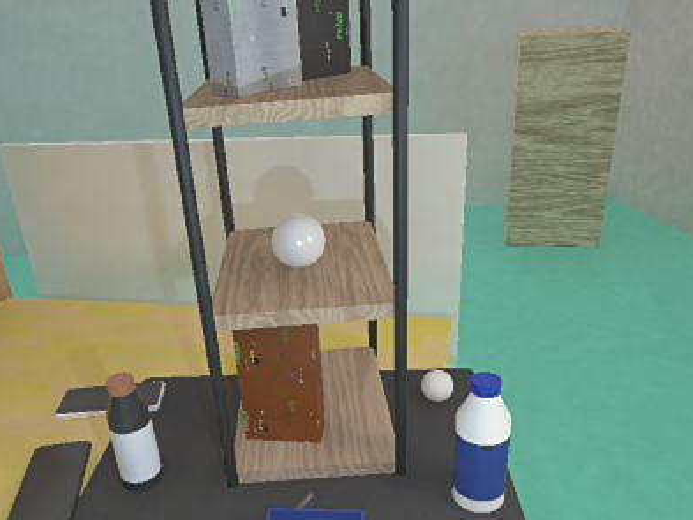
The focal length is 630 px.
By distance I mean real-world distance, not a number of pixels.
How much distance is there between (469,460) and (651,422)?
1.609 metres

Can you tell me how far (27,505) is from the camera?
0.680 meters

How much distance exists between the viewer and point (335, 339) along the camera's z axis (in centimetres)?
104.8

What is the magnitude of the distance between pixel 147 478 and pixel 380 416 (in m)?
0.299

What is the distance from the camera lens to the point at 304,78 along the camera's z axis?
0.710 metres

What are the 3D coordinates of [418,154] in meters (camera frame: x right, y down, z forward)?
(0.123, -0.180, 1.127)

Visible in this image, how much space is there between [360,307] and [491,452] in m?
0.198

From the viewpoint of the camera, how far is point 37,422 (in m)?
0.850

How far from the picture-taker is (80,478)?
0.721 meters

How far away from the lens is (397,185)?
0.600 m

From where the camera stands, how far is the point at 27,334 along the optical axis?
1111 millimetres

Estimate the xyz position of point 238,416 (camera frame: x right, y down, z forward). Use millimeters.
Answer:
(-143, 208, 816)

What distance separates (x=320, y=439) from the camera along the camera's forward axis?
0.756 meters
